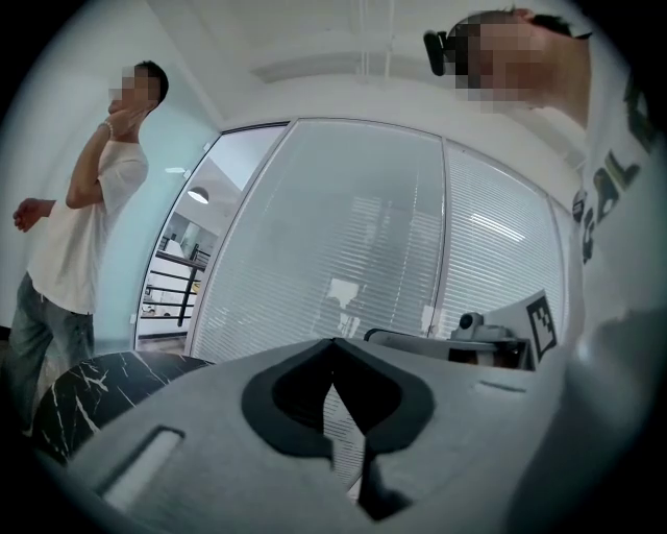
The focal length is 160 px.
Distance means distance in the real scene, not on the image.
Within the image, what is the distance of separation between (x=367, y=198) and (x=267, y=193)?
0.57 m

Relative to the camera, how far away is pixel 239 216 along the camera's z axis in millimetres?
808

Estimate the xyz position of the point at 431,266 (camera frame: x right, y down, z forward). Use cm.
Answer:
(44.0, 0.6, 63.6)

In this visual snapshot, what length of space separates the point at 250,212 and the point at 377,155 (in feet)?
2.68

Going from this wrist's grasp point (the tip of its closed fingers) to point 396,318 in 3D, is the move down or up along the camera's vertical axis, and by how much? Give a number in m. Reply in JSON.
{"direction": "down", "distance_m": 0.168}

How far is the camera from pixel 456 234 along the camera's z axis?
65.4 cm

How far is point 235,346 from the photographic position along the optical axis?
25.35 inches

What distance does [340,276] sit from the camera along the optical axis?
2.207 feet

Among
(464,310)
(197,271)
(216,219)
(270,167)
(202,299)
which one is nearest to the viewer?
(464,310)

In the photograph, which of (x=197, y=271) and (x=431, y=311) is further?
(x=197, y=271)

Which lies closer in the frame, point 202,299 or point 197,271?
point 202,299

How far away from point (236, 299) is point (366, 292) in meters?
0.62

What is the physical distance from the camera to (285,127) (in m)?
1.05

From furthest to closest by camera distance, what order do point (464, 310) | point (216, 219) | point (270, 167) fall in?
1. point (216, 219)
2. point (270, 167)
3. point (464, 310)

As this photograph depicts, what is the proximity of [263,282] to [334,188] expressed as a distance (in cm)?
59.9

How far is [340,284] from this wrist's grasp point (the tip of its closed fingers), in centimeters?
55.7

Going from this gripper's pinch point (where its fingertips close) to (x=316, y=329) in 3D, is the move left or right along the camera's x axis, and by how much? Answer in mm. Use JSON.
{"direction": "left", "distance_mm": 80}

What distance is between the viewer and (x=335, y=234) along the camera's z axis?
72.2cm

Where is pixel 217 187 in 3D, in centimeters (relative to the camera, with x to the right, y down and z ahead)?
(-240.1, -161.3, 262.4)

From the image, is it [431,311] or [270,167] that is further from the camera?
[270,167]

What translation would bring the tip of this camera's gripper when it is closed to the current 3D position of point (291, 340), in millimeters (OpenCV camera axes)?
(-190, 273, 519)

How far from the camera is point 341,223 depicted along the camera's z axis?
0.73 m

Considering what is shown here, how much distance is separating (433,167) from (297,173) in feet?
2.67

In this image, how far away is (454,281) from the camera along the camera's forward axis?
0.61 meters

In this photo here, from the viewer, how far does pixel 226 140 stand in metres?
1.22

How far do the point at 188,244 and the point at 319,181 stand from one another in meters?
3.71

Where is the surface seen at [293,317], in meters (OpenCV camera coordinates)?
(-0.174, 0.228, 0.653)
